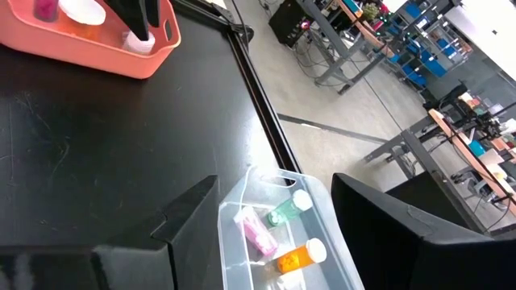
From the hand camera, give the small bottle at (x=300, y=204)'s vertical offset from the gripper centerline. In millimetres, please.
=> Down: 138 mm.
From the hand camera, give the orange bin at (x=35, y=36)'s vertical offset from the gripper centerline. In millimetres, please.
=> Up: 64 mm.
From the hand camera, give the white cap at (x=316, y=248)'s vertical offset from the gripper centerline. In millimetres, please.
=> Down: 171 mm.
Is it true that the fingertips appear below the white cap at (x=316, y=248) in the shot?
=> No.
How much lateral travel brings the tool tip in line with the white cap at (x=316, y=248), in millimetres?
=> Right: 60 mm.
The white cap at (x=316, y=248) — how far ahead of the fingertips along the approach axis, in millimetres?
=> 151 mm.
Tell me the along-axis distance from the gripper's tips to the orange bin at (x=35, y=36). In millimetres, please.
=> 197 mm.
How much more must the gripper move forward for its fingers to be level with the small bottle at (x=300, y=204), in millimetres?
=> 195 mm.
